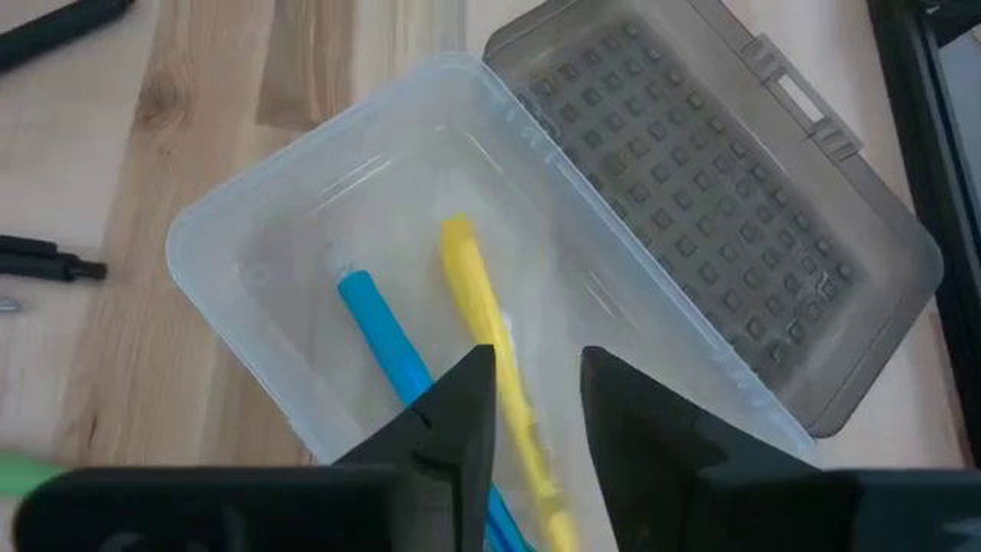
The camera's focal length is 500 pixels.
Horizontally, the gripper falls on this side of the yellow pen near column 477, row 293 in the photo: right
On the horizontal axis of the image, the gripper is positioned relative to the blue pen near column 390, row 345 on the right.
